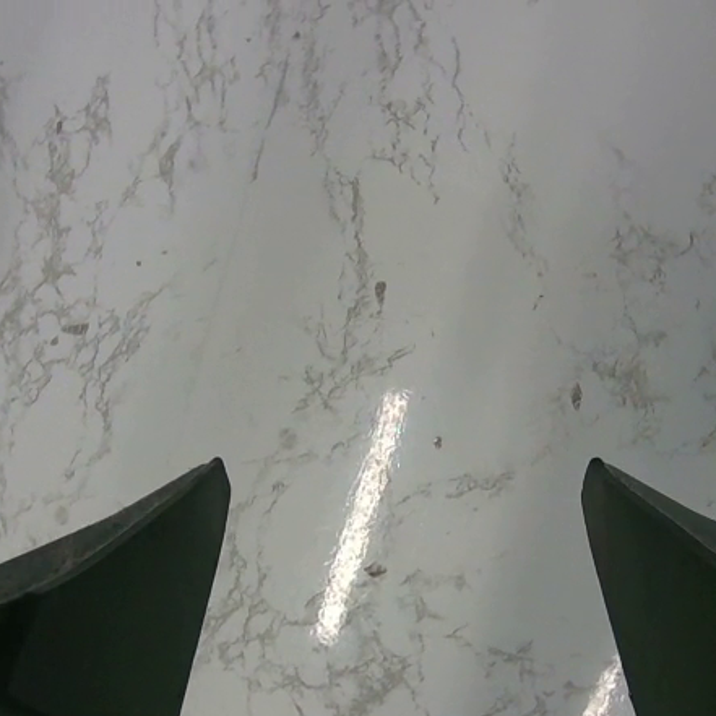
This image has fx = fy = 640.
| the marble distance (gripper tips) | 24.5 centimeters |
